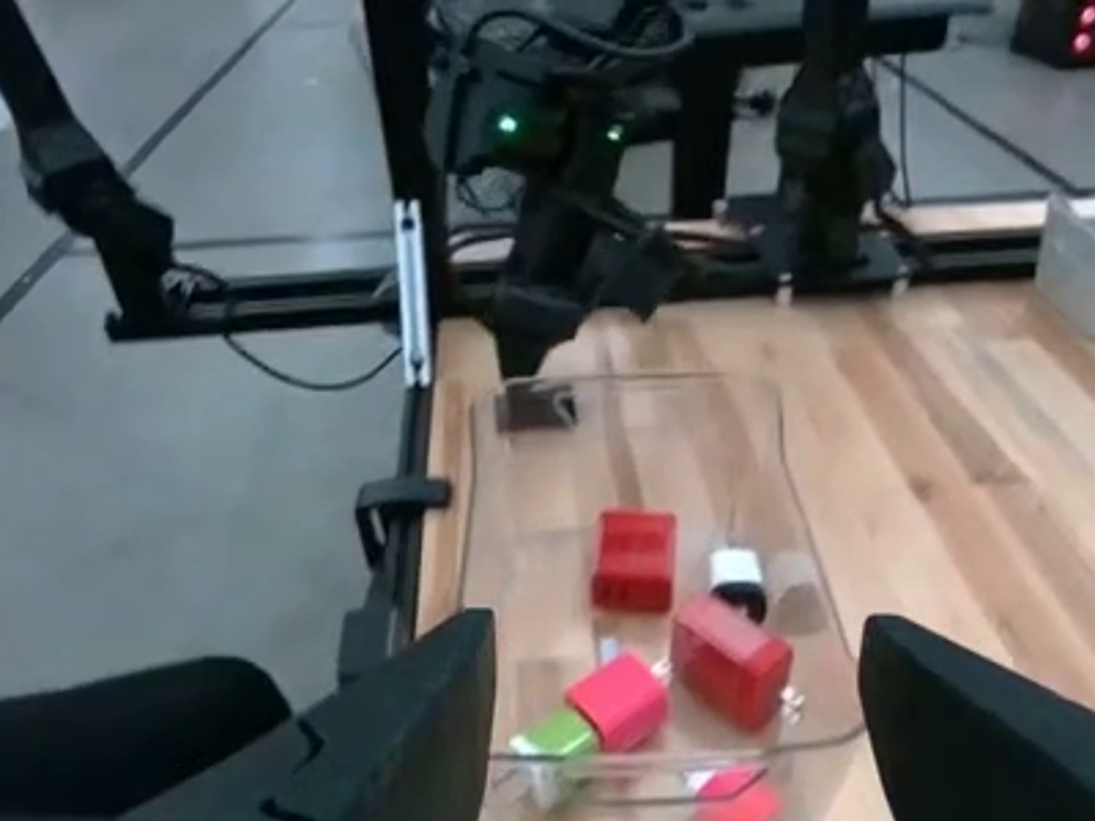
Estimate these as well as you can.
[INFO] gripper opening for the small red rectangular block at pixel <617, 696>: 3.8 centimetres
